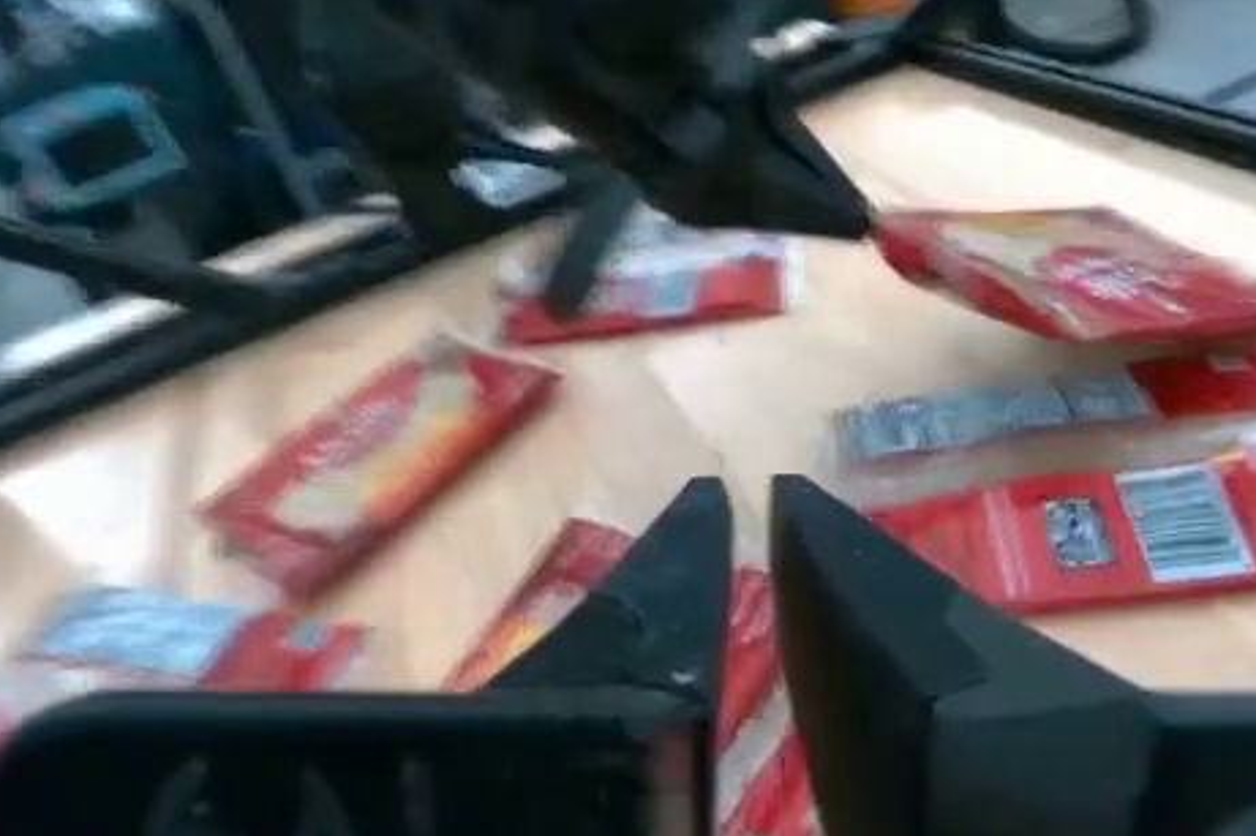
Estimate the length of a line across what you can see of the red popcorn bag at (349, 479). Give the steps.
Actual size ~ 14.8 cm
Endpoints: (249, 563), (498, 355)
Size in pixels = sqrt((498 - 249)**2 + (563 - 355)**2) = 324 px
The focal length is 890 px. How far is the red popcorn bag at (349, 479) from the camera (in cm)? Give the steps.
Depth = focal length * actual size / size in pixels = 890 * 14.8 / 324 = 40.7 cm
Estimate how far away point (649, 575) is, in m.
0.077
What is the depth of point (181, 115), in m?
2.166
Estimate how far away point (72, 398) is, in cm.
54.1
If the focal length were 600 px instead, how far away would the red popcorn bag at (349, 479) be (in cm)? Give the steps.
Depth = focal length * actual size / size in pixels = 600 * 14.8 / 324 = 27.4 cm
